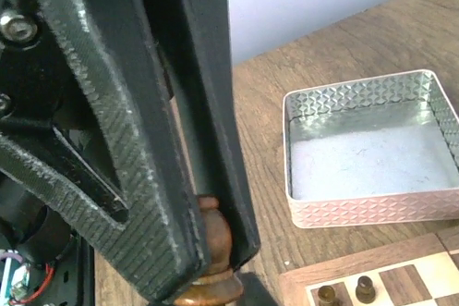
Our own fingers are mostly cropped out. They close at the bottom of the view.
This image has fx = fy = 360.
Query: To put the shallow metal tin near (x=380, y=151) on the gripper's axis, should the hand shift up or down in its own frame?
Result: down
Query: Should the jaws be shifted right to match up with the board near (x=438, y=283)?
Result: yes
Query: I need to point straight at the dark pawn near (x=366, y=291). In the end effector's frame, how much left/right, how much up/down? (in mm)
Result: right by 123 mm; down by 139 mm
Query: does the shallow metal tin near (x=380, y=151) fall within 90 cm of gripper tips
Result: yes
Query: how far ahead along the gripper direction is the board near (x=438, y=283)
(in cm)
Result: 14.9 cm
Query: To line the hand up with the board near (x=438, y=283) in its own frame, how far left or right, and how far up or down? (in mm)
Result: right by 184 mm; down by 137 mm
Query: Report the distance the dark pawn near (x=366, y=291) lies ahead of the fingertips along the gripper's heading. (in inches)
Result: 5.6 in
